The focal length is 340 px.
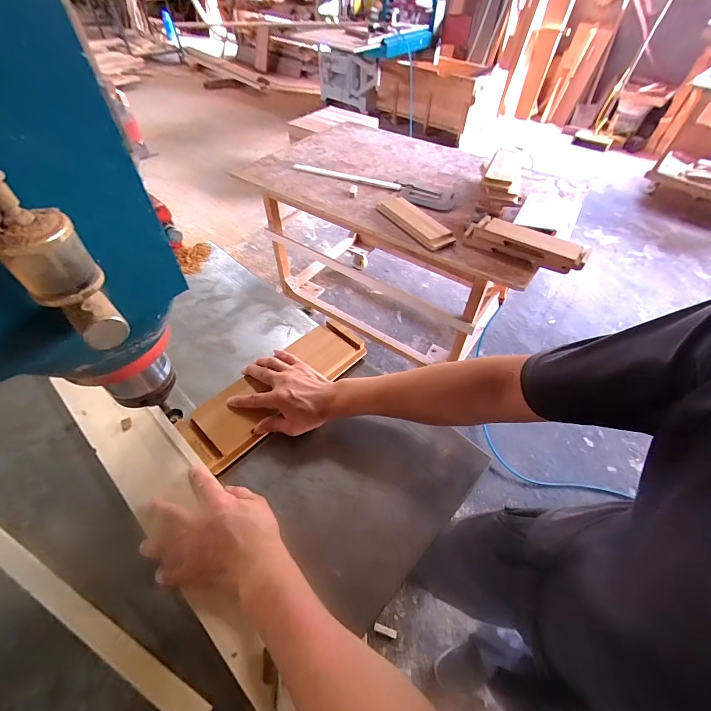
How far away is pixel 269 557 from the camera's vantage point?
349 mm

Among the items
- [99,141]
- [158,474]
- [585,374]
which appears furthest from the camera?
[158,474]

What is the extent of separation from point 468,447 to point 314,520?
0.245m

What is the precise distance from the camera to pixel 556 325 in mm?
1981

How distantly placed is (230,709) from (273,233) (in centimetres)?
157.4

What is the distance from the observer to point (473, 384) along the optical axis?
41.8 cm

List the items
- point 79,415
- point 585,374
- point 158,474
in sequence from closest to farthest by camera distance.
point 585,374
point 158,474
point 79,415

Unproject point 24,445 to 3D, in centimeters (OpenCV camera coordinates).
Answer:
(-48.5, 13.1, 50.1)

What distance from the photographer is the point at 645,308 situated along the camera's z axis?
7.020 ft

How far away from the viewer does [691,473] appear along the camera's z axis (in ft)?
0.860

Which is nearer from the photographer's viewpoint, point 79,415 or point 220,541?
point 220,541

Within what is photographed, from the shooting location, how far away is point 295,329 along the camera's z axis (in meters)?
0.664

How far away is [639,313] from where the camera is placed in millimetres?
2123

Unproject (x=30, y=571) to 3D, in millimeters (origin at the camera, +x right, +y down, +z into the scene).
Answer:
(-373, 248, 393)

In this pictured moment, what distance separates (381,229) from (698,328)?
96.6 centimetres

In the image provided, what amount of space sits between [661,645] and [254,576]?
1.090 ft

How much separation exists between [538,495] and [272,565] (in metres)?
1.350

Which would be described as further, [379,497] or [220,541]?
[379,497]

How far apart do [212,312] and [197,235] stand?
2240 millimetres

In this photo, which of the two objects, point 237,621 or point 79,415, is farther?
point 79,415

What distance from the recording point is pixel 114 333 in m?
0.260

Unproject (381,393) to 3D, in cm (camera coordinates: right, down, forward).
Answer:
(3.5, 5.2, 46.9)

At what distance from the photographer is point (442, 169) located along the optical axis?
4.780 ft
